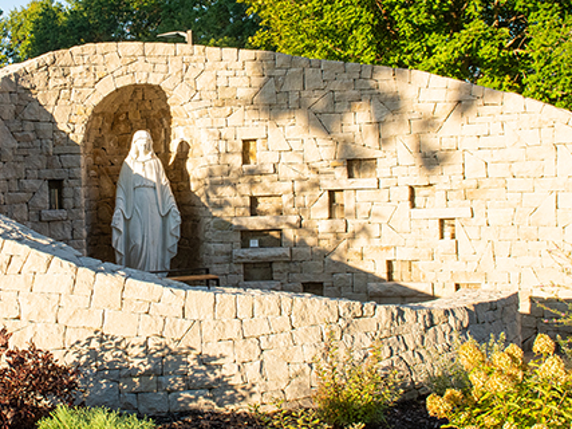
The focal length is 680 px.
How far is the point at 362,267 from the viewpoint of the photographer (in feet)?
30.8

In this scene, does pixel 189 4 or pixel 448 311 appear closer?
pixel 448 311

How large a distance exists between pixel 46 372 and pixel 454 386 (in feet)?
9.06

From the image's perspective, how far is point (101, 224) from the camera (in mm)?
9774

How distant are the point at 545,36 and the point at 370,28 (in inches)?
132

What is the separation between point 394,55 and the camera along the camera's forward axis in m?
15.2

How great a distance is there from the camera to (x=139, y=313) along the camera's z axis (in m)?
4.61

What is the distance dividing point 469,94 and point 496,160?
2.91 ft

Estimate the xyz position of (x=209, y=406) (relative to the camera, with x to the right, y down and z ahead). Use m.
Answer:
(-0.53, 1.33, 4.66)

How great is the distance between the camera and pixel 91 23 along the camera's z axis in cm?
2738

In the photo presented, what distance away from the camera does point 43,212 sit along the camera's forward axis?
8.54 m

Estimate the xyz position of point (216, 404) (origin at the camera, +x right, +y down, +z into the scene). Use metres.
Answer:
(-0.49, 1.31, 4.67)

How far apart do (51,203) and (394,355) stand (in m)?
5.47

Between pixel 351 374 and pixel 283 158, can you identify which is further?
pixel 283 158

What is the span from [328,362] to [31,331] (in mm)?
2085

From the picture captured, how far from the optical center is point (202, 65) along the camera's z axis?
8.99 m

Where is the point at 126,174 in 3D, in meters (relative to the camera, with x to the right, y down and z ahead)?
(-2.10, -0.53, 8.74)

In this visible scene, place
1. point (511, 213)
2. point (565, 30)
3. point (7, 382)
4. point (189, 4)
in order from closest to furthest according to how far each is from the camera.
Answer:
point (7, 382)
point (511, 213)
point (565, 30)
point (189, 4)

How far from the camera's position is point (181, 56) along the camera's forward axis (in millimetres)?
8951

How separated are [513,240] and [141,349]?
587 cm

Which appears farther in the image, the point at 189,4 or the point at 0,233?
the point at 189,4

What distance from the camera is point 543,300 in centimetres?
894

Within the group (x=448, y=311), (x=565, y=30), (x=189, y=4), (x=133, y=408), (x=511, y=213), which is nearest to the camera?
(x=133, y=408)
